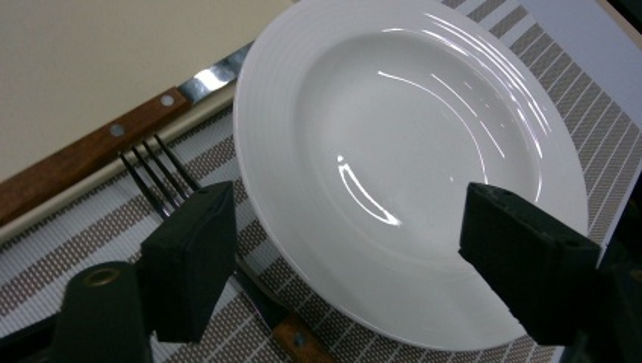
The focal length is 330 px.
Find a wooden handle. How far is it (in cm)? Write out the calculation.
Pixel: (70, 165)
Edge pixels: (80, 140), (97, 168)
Size in pixels = sqrt((97 - 80)^2 + (168 - 140)^2) = 33 px
Real size: about 1.5 cm
Depth = focal length * real size / size in pixels = 330 * 1.5 / 33 = 15.0 cm
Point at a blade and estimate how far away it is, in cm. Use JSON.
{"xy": [208, 80], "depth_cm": 18.0}
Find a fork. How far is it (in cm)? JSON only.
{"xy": [292, 335], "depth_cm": 14.6}
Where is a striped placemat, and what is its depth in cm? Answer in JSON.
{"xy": [93, 233], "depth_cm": 14.5}
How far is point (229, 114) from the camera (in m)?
0.18
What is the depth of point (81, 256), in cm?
14.2
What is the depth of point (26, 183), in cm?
13.3
